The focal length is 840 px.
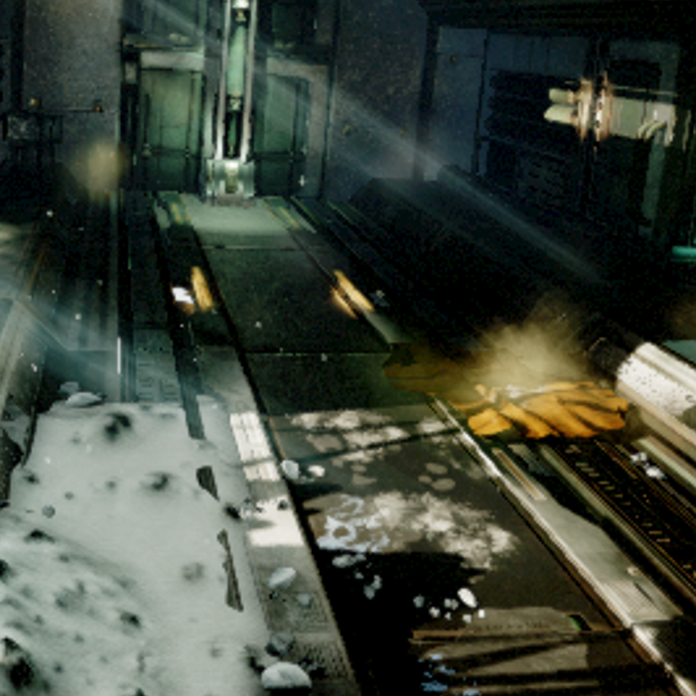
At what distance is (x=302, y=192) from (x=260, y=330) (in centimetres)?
682

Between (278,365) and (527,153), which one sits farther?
(527,153)

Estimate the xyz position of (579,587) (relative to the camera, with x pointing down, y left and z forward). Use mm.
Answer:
(1220, -1207, 5137)

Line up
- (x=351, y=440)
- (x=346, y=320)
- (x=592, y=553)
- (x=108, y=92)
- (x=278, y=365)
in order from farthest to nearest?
(x=108, y=92), (x=346, y=320), (x=278, y=365), (x=351, y=440), (x=592, y=553)

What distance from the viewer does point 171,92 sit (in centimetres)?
1330

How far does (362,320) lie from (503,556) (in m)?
3.90

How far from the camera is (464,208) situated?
1284cm

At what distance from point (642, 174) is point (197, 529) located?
7.47 meters

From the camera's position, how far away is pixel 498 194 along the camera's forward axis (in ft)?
42.9

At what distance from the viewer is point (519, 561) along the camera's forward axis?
528 centimetres

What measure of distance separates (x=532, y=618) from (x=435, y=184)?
35.2 feet

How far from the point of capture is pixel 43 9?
12.2 metres

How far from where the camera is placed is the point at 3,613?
3.61m

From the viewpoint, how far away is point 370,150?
14.6 meters

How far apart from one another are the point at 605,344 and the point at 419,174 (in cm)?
757

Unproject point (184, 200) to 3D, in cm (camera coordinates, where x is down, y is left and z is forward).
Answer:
(-245, 272, 1355)

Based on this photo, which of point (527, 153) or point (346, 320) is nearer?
point (346, 320)

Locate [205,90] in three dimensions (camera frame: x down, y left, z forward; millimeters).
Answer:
(-4331, 2390, 13440)

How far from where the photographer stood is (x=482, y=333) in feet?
29.2

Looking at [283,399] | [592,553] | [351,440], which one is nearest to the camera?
[592,553]

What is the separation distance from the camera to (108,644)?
12.6 ft

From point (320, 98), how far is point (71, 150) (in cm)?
435

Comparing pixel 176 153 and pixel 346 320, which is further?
pixel 176 153
